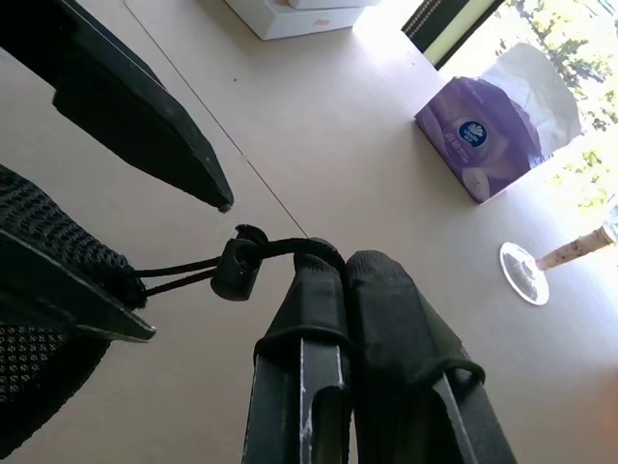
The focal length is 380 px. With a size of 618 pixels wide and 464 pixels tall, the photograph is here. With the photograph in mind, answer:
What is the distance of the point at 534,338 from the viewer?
0.328 m

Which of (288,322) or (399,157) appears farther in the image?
(399,157)

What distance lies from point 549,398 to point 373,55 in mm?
389

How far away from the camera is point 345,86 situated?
0.376 meters

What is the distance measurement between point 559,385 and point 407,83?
1.158 ft

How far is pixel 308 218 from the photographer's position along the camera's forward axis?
0.258 metres

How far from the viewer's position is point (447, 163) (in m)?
0.407

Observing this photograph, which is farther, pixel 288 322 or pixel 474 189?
pixel 474 189

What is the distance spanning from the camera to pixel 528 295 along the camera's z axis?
0.359 metres

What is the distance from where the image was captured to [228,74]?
0.289 m

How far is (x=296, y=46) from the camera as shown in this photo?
0.364 m

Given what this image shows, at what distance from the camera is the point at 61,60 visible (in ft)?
0.289

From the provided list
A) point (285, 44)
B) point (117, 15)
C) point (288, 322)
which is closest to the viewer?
point (288, 322)

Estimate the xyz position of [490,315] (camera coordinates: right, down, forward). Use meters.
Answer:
(0.150, 0.068, 0.312)

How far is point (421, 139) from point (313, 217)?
0.680 ft

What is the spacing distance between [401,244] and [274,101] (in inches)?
5.90

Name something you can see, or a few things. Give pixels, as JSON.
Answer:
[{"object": "small black cord lock", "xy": [233, 270]}]

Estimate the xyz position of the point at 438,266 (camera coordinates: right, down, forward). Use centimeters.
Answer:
(10.7, 2.8, 31.0)
